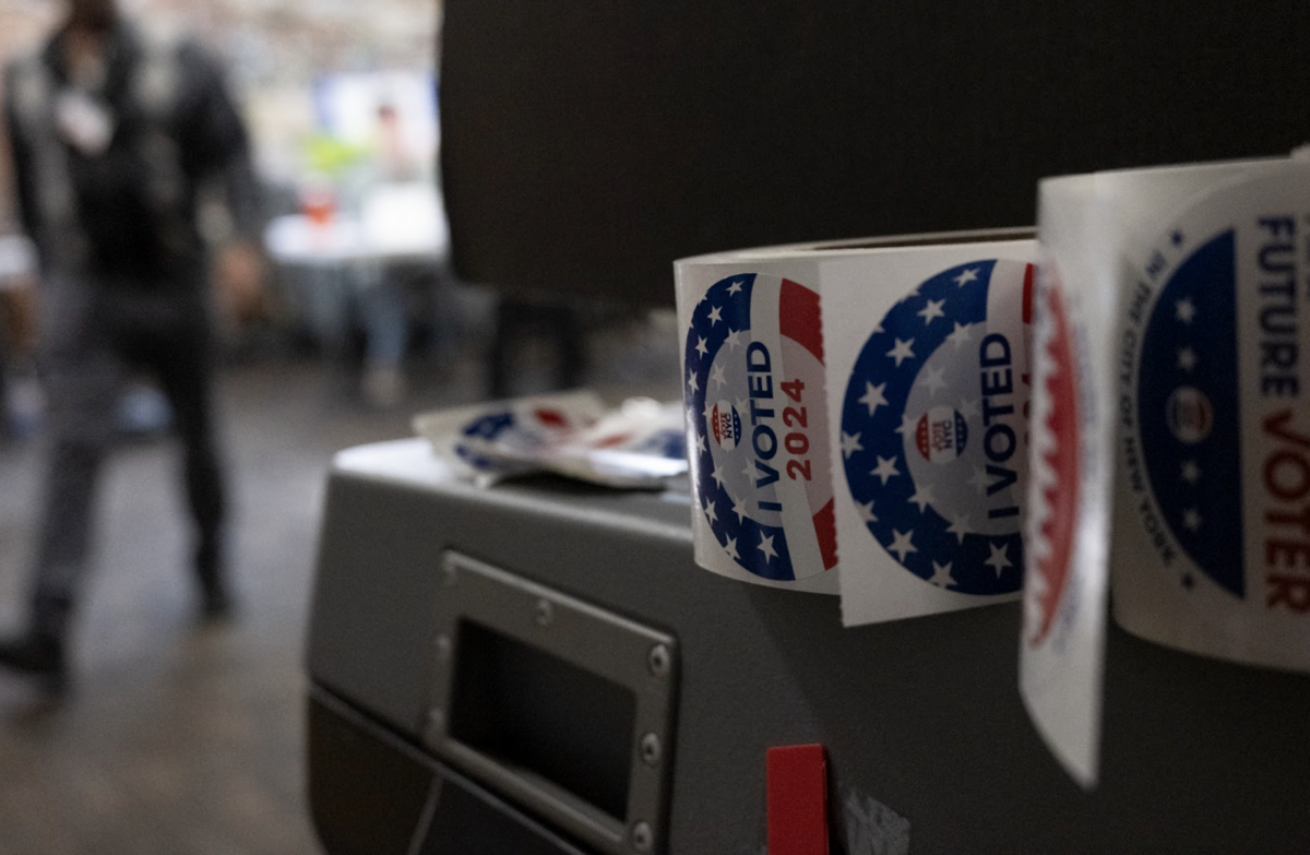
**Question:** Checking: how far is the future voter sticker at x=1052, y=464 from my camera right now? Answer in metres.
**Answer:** 0.246 m.

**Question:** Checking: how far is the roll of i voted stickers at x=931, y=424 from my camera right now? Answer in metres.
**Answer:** 0.292 m.

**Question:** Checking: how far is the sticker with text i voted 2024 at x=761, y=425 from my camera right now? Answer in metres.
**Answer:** 0.308 m.

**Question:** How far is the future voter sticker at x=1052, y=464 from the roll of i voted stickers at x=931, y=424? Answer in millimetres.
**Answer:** 48 mm.

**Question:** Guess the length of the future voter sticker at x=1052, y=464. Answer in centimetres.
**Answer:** 5.0 cm.

